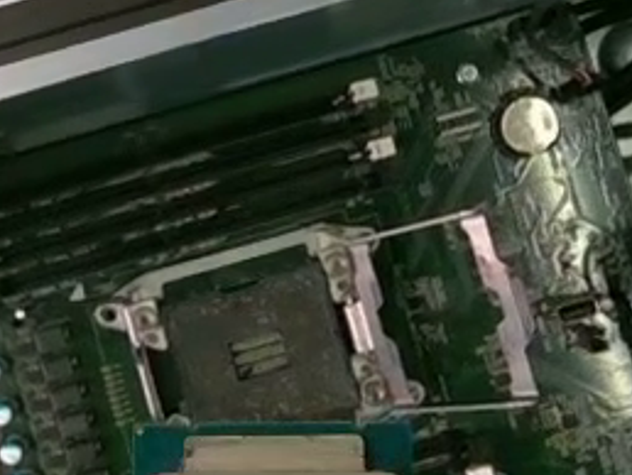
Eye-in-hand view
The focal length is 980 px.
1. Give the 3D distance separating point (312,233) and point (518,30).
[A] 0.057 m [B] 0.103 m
[B] 0.103 m
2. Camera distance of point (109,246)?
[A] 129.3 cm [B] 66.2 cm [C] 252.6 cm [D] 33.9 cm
[D] 33.9 cm
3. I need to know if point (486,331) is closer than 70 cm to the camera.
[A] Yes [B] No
[A] Yes
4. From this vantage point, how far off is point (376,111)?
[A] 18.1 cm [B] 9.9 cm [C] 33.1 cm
[C] 33.1 cm
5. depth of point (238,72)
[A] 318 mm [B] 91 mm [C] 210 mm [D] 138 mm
[A] 318 mm
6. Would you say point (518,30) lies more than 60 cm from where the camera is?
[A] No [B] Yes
[A] No
